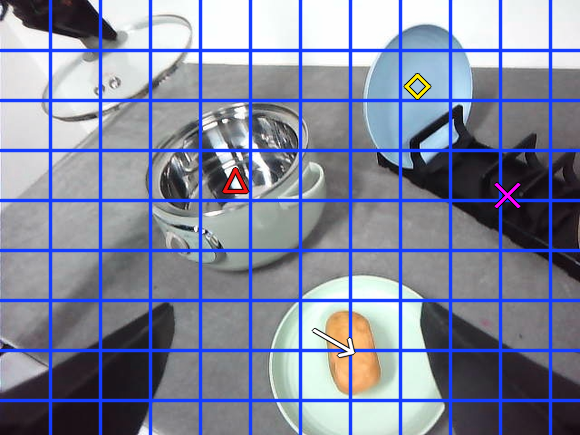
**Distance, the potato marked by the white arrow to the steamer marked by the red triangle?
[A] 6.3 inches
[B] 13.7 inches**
B

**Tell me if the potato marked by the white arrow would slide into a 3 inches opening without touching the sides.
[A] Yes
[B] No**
A

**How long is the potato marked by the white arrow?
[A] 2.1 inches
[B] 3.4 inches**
B

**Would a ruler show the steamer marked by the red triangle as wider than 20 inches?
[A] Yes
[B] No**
B

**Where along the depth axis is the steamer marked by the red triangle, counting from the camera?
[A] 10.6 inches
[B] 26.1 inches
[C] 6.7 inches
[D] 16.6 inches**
B

